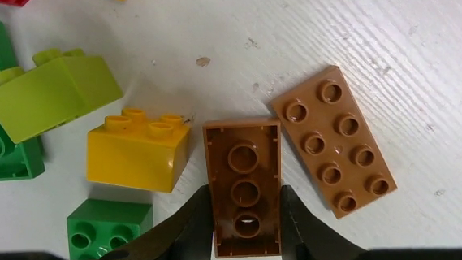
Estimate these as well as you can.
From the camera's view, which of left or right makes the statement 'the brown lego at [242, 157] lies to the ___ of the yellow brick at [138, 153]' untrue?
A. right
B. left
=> B
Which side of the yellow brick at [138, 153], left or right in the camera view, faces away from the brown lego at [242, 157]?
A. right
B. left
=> B
